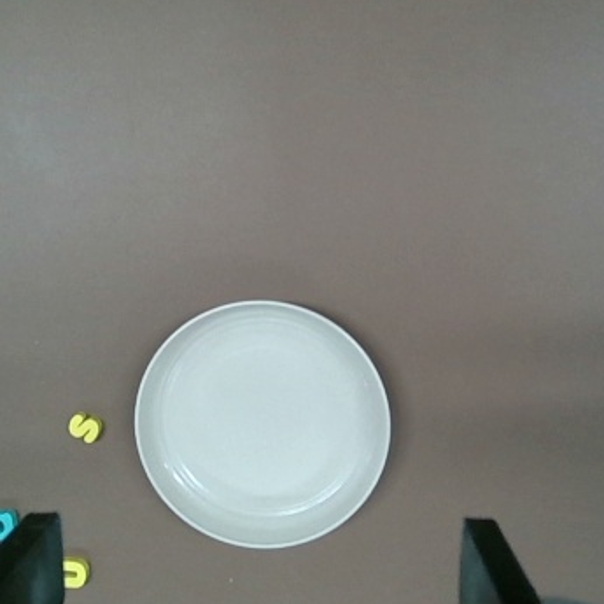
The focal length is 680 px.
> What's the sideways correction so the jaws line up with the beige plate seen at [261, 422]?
Looks like 2.6 cm left.
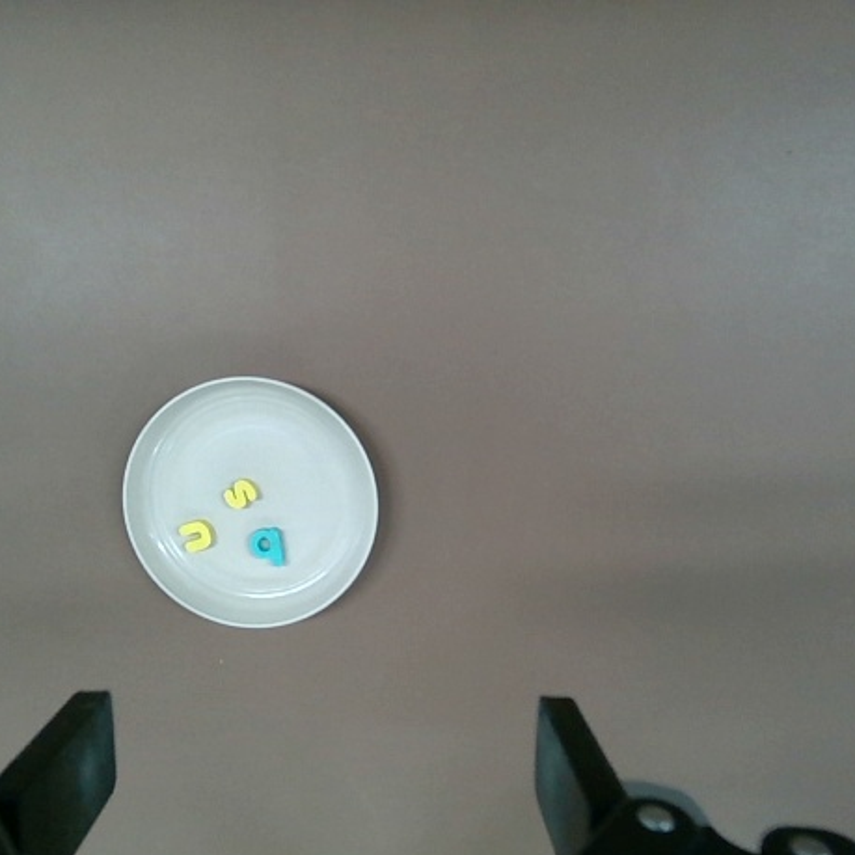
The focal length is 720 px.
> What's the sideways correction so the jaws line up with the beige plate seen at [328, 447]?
Looks like 2.4 cm left.
